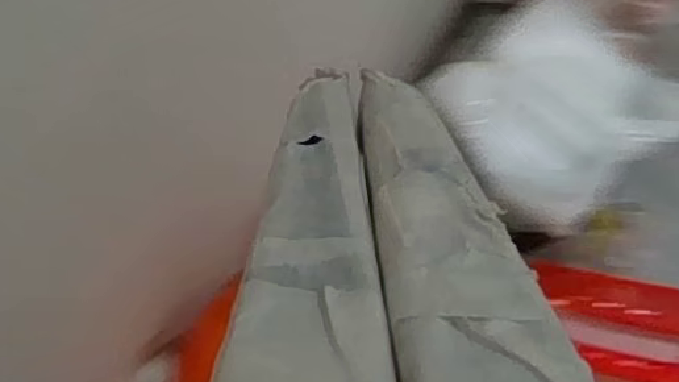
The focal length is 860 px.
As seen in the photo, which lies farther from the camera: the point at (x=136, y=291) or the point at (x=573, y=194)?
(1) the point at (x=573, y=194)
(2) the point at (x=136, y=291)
1
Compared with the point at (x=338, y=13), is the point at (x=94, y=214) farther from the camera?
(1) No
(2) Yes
1
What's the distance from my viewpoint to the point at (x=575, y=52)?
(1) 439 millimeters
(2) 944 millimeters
2
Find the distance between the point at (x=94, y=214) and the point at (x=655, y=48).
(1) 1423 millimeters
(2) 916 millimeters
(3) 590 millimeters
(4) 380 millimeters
2
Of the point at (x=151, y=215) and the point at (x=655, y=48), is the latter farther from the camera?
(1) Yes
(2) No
1
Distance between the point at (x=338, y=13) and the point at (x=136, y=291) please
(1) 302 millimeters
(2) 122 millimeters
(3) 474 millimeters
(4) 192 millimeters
1
